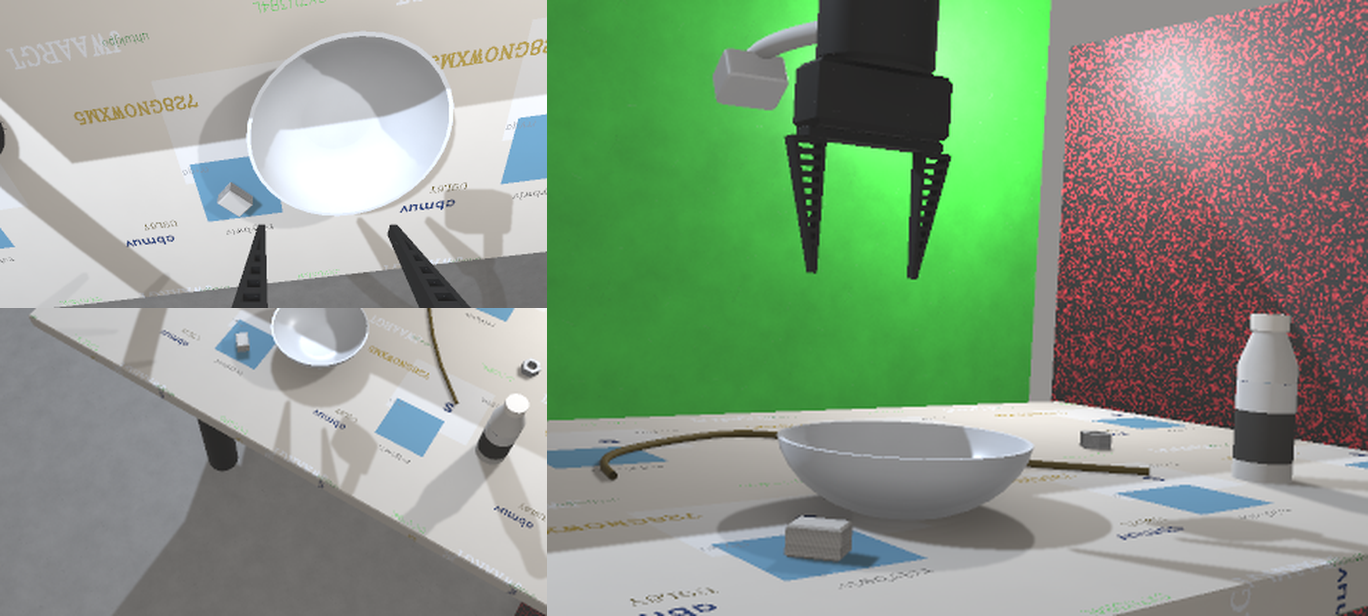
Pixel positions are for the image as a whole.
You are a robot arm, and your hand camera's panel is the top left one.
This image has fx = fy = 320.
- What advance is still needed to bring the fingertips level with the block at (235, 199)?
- about 0.123 metres
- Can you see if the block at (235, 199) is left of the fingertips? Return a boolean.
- true
